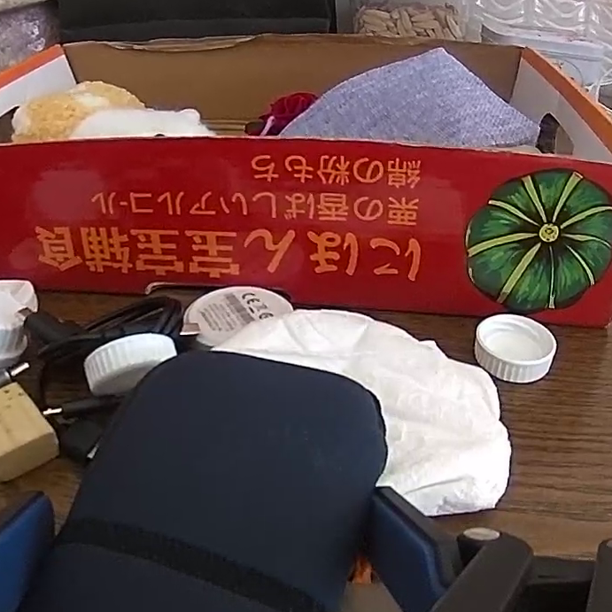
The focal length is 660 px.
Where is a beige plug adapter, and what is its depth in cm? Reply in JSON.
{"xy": [14, 430], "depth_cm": 19.3}
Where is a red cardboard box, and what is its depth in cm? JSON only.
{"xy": [262, 240], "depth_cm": 24.3}
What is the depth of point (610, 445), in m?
0.18
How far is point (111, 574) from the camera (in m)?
0.11
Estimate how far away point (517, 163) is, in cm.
19.9
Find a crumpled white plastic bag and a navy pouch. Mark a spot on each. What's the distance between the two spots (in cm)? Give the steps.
Crumpled white plastic bag: at (430, 408), depth: about 18.7 cm
Navy pouch: at (236, 488), depth: about 12.6 cm
Gap in the image plane: about 6.1 cm
Depth gap = 18.7 - 12.6 = 6.1 cm
Distance = sqrt(gap in the image plane^2 + depth gap^2) = sqrt(6.1^2 + 6.1^2) = 8.6 cm
